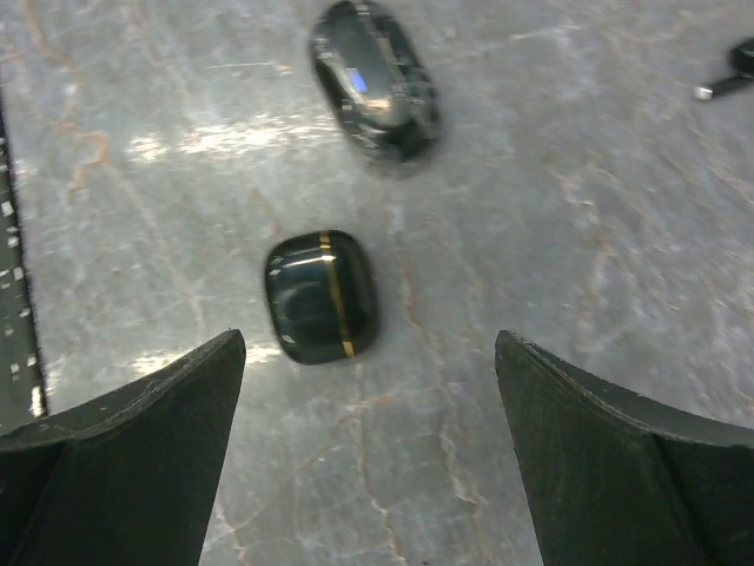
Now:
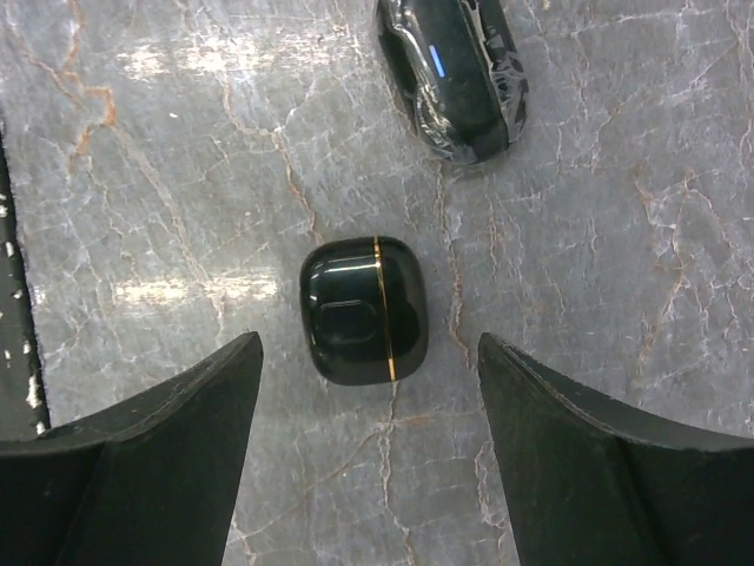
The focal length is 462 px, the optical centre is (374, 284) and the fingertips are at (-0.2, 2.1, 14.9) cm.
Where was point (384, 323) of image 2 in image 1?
[338, 306]
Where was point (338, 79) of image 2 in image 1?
[286, 108]
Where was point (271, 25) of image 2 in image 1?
[229, 71]
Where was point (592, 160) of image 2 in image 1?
[507, 153]
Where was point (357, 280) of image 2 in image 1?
[311, 269]
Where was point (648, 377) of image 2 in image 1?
[591, 341]
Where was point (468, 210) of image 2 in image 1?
[406, 205]
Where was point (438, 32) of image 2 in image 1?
[357, 58]
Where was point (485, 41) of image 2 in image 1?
[397, 61]
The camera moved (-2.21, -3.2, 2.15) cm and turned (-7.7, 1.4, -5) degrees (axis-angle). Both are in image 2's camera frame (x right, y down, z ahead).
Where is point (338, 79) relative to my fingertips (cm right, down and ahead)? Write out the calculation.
In image 1: (286, 108)
Lens distortion: small
With the camera's turn undone = (286, 108) rotated by (7.7, -1.4, 5) degrees = (288, 23)
Shift in y = 23 − 79 = -56 px
Pixels from centre = 23 − 284 = -261 px
Depth = (focal length × move down − pixels from centre × move ahead) ÷ shift = (462 × (-3.2) − (-261) × 2.15) ÷ (-56) = (-1478.4 − (-561.15)) ÷ (-56) = -917.25 ÷ (-56) = 16.4 cm
Right of the camera = (x − centre x) × depth ÷ focal length = (338 − 374) × 16.4 ÷ 462 = -1.3 cm
Down from the camera = (y − centre y) × depth ÷ focal length = (79 − 284) × 16.4 ÷ 462 = -7.3 cm
Offset = (right, down, depth) − fingertips = (-1.3, -7.3, 16.4) − (-0.2, 2.1, 14.9) = (-1.1, -9.4, 1.5) cm
Is that point where the fingertips would close? no
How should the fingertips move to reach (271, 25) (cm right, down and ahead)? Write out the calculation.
In image 1: (229, 71)
Lens distortion: small
With the camera's turn undone = (229, 71) rotated by (7.7, -1.4, 5) degrees = (228, -26)
Shift in y = -26 − 25 = -51 px
Pixels from centre = -26 − 284 = -310 px
Depth = (focal length × move down − pixels from centre × move ahead) ÷ shift = (462 × (-3.2) − (-310) × 2.15) ÷ (-51) = (-1478.4 − (-666.5)) ÷ (-51) = -811.9 ÷ (-51) = 15.9 cm
Right of the camera = (x − centre x) × depth ÷ focal length = (271 − 374) × 15.9 ÷ 462 = -3.5 cm
Down from the camera = (y − centre y) × depth ÷ focal length = (25 − 284) × 15.9 ÷ 462 = -8.9 cm
Offset = (right, down, depth) − fingertips = (-3.5, -8.9, 15.9) − (-0.2, 2.1, 14.9) = (-3.3, -11.0, 1.0) cm
Is that point where the fingertips would close? no
